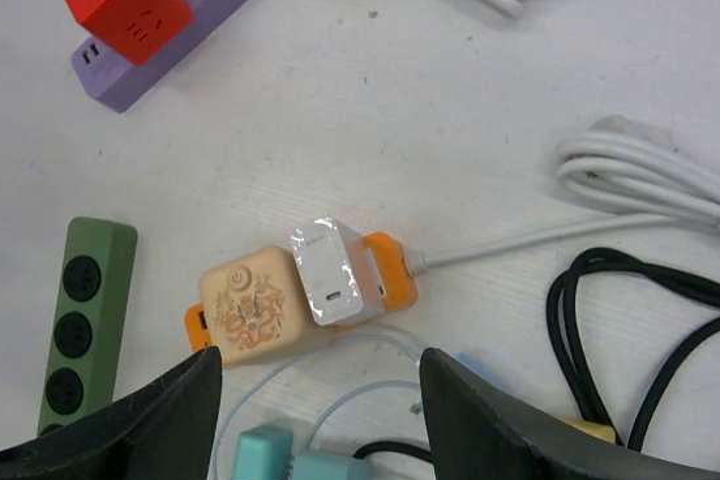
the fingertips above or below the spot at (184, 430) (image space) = above
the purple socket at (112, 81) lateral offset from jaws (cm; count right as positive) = -16.4
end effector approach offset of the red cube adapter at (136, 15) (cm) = 28.6
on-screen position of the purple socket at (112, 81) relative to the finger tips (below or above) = above
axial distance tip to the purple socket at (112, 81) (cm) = 29.9
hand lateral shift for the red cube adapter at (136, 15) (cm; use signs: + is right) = -12.7
